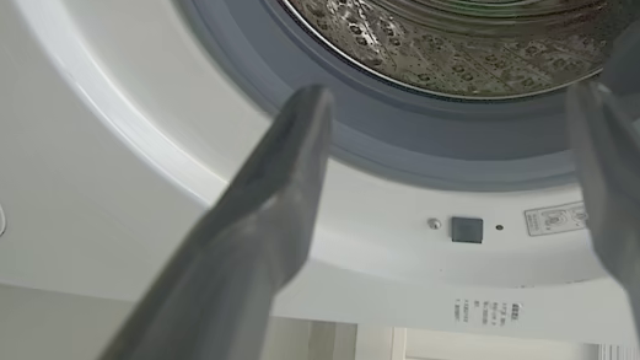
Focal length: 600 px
Is the gap between the camera and the spot at (570, 226) smaller than 20 centimeters?
A) Yes
B) No
B
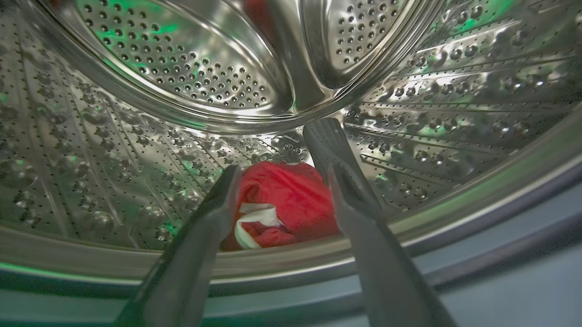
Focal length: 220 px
Is the gap between the camera and the spot at (484, 267) smaller than 6 centimeters?
A) Yes
B) No
B
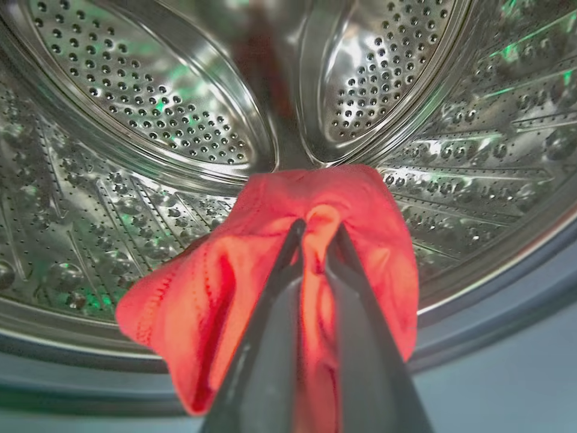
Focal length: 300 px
Is the gap between the camera and the spot at (82, 350) smaller than 40 centimeters?
A) No
B) Yes
B
